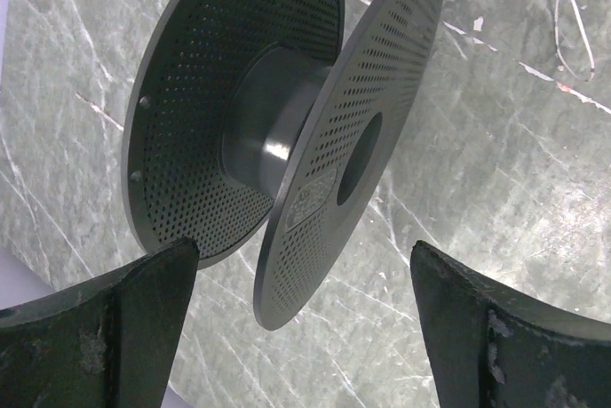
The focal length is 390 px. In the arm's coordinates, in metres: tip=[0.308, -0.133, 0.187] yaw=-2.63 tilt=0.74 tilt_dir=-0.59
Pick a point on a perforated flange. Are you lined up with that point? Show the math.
Perforated flange: at (223, 20)
Where the gripper would land if lowered vertically: (303, 244)
Error right in the image ≈ -0.040 m
Error up in the image ≈ 0.086 m
Image right, in the arm's axes = (cos(yaw), sin(yaw)) = (cos(-2.63), sin(-2.63)) = (-0.872, -0.490)
Image up, in the arm's axes = (-sin(yaw), cos(yaw)) = (0.490, -0.872)
Move = error right × image right + error up × image up = -0.040 × (-0.872, -0.490) + 0.086 × (0.490, -0.872) = (0.077, -0.055) m
New position = tip + move = (0.308, -0.133) + (0.077, -0.055) = (0.385, -0.188) m
Length of the move = √(0.077² + (-0.055)²) = 0.095 m
Lined up (within 0.02 m)? 0.095 ≥ 0.02, so no
